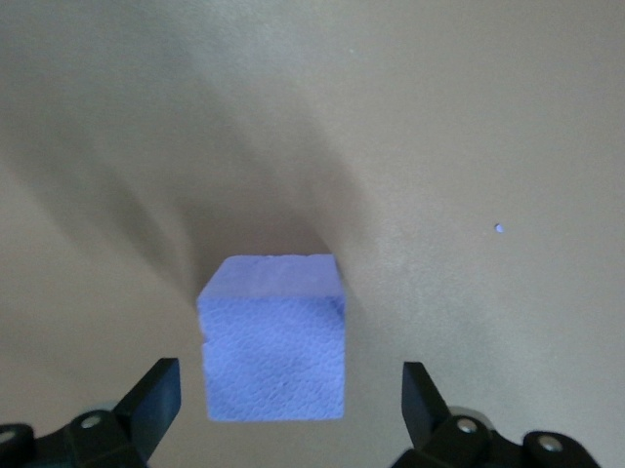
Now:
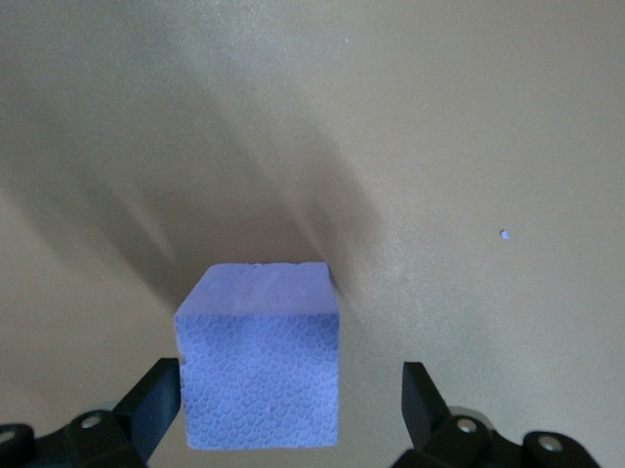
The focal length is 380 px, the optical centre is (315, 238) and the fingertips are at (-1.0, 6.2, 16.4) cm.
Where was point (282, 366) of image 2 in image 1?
[294, 344]
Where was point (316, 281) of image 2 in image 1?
[324, 270]
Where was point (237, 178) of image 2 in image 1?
[251, 177]
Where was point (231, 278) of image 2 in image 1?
[247, 267]
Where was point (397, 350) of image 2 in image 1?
[399, 337]
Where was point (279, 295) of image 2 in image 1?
[291, 282]
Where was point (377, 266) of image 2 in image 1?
[380, 258]
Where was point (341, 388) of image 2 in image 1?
[347, 370]
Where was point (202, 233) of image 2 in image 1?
[218, 227]
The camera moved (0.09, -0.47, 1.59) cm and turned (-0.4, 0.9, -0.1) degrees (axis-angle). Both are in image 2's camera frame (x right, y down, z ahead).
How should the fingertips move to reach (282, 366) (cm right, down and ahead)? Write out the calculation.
Same point in image 1: (294, 344)
Lens distortion: small
Corrected for the turn = (294, 344) rotated by (0.4, -0.9, 0.1) degrees = (288, 341)
Parallax in y = 341 - 366 = -25 px
Pixels from centre = 341 - 238 = 103 px
Depth = (focal length * move down - pixels from centre * move ahead) / parallax = (380 * (-0.47) - 103 * 1.59) / (-25) = (-178.6 - 163.77) / (-25) = -342.37 / (-25) = 13.7 cm
Right of the camera = (x - centre x) * depth / focal length = (282 - 315) * 13.7 / 380 = -1.2 cm
Down from the camera = (y - centre y) * depth / focal length = (366 - 238) * 13.7 / 380 = 4.6 cm
Offset = (right, down, depth) - fingertips = (-1.2, 4.6, 13.7) - (-1.0, 6.2, 16.4) = (-0.2, -1.6, -2.7) cm
Would closing now pinch that exact spot? maybe
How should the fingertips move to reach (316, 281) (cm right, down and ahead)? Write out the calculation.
Same point in image 1: (324, 270)
Lens distortion: small
Corrected for the turn = (324, 270) rotated by (0.4, -0.9, 0.1) degrees = (318, 267)
Parallax in y = 267 - 281 = -14 px
Pixels from centre = 267 - 238 = 29 px
Depth = (focal length * move down - pixels from centre * move ahead) / parallax = (380 * (-0.47) - 29 * 1.59) / (-14) = (-178.6 - 46.11) / (-14) = -224.71 / (-14) = 16.1 cm
Right of the camera = (x - centre x) * depth / focal length = (316 - 315) * 16.1 / 380 = 0.0 cm
Down from the camera = (y - centre y) * depth / focal length = (281 - 238) * 16.1 / 380 = 1.8 cm
Offset = (right, down, depth) - fingertips = (0.0, 1.8, 16.1) - (-1.0, 6.2, 16.4) = (1.0, -4.4, -0.3) cm
Would closing now pinch that exact spot? no
